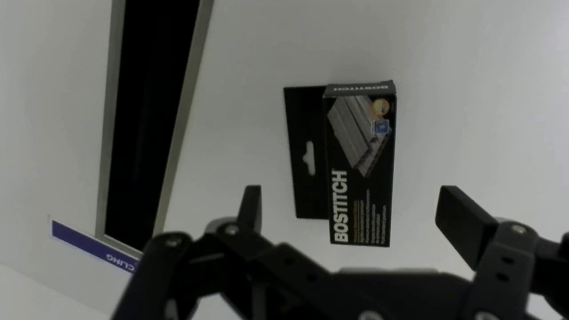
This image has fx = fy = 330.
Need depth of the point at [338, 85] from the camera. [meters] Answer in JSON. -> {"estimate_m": 0.211}
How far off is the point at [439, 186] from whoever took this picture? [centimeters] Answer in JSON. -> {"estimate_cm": 23.0}
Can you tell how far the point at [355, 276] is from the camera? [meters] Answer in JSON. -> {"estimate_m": 0.094}
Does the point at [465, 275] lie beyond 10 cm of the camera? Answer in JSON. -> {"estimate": true}
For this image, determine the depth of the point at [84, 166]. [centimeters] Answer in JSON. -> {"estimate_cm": 30.8}
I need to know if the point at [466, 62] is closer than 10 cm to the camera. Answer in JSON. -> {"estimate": false}
